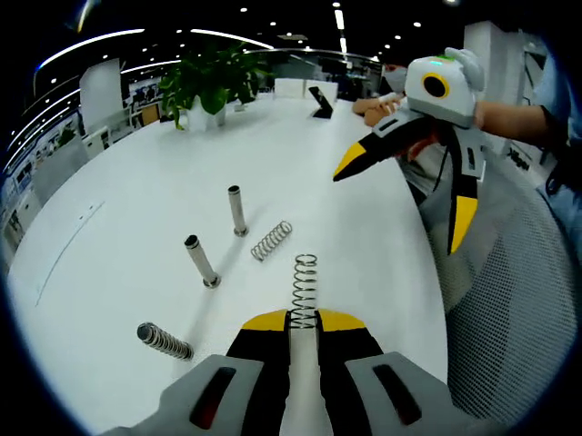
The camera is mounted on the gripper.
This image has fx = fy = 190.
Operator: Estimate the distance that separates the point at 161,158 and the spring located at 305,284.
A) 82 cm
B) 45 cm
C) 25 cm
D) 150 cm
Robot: B
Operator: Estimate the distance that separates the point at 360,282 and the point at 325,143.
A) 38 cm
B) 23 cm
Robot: A
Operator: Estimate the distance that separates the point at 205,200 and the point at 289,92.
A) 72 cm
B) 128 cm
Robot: B
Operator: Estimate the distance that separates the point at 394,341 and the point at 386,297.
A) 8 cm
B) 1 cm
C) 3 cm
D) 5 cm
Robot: D
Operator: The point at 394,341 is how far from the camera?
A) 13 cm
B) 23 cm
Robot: A
